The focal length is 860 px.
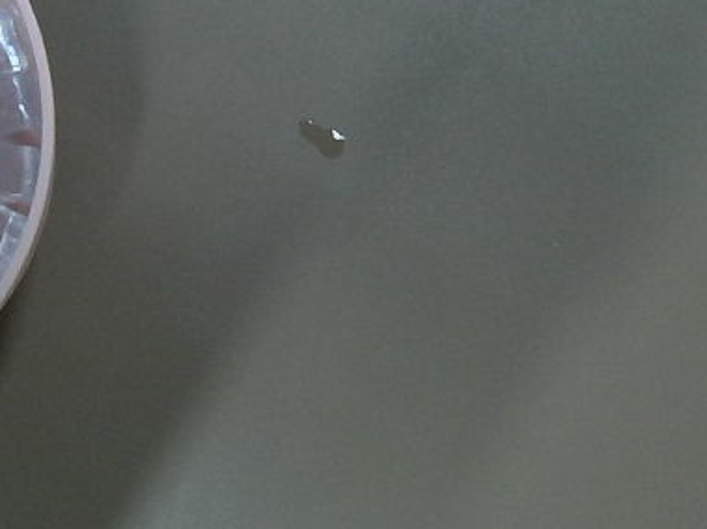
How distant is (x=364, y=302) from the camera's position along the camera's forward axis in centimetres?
36.2

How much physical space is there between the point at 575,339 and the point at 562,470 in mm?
55

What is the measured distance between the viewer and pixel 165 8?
36.0 cm

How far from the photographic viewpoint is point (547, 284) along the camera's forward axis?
372 millimetres

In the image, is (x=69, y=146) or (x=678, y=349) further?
(x=678, y=349)

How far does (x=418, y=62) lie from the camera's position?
371 millimetres

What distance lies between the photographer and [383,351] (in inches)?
14.24

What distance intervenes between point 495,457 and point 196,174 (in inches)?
6.75

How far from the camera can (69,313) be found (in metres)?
0.347

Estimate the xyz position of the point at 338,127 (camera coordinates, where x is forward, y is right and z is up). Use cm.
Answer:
(36.5, -0.7, 5.8)

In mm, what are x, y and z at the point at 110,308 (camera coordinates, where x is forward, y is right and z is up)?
(349, -100, -18)

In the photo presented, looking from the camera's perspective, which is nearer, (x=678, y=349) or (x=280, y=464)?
(x=280, y=464)

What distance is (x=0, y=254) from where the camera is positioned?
11.64 inches

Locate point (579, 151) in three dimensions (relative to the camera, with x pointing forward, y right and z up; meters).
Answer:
(0.377, 0.095, 0.047)

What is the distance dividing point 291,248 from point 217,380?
6.3 centimetres

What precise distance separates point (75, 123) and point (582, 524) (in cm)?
26.9

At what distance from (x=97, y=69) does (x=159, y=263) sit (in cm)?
8.5

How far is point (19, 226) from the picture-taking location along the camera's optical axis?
297 millimetres

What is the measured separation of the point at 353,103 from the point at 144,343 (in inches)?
5.26

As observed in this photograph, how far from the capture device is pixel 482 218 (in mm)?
370
